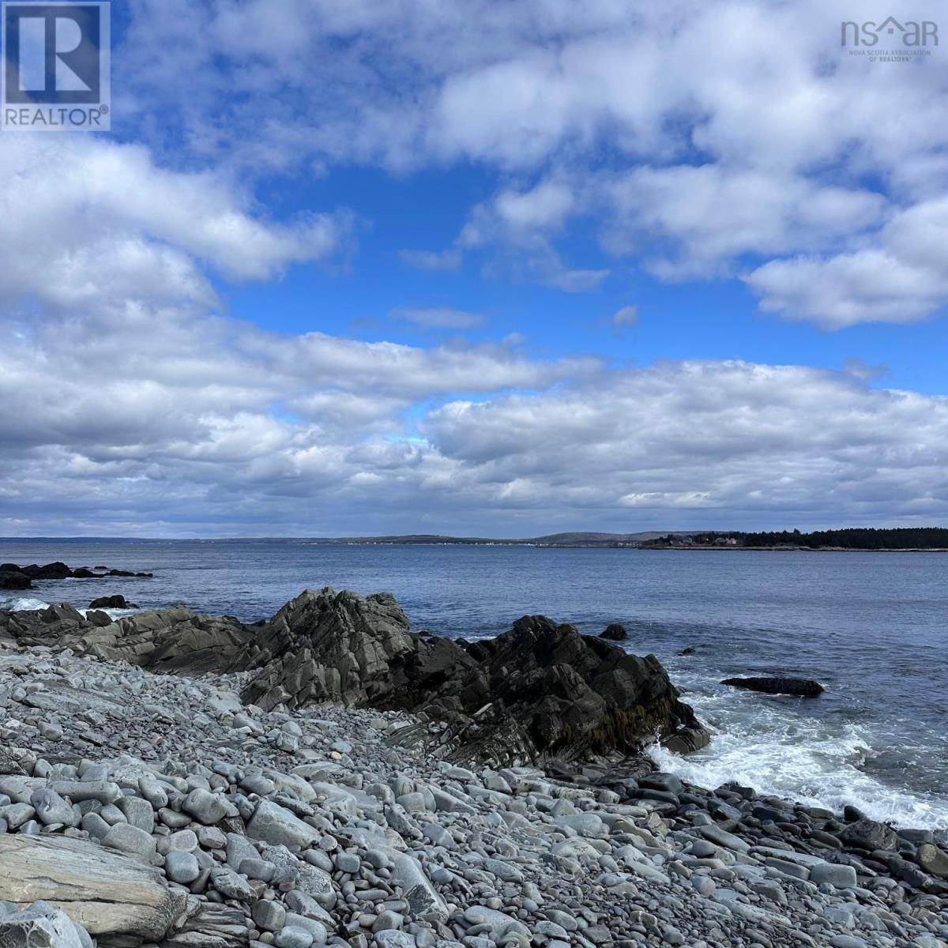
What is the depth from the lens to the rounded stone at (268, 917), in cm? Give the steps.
Opposite edges: (251, 913), (286, 913)
True span across the line of sight ~ 29.1 cm
Span in pixels = 286 - 251 = 35 px
Focal length ~ 710 px
Depth = focal length * true span / span in pixels = 710 * 29.1 / 35 = 590.3 cm
